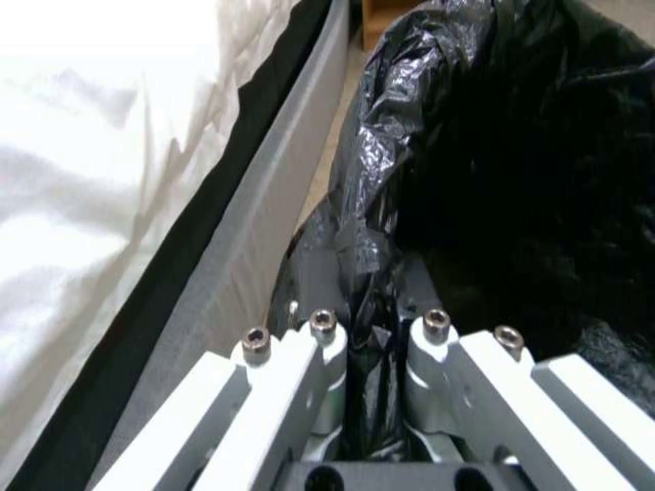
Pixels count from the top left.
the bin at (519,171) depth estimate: 0.177 m
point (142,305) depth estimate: 0.388 m
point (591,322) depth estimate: 0.187 m
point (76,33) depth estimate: 0.245 m
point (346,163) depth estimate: 0.129 m
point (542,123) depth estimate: 0.162 m
